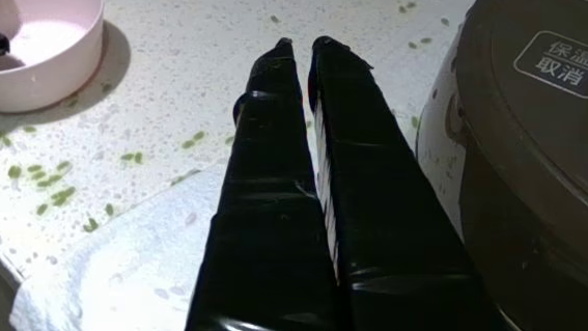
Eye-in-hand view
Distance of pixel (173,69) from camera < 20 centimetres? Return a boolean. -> False
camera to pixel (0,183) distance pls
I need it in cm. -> Approximately 39.8 centimetres.
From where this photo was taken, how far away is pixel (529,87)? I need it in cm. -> Approximately 17.4 centimetres.
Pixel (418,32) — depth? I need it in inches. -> Approximately 19.5 inches.
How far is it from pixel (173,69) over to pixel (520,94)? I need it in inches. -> Approximately 13.0 inches.
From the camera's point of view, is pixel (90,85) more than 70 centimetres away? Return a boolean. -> False
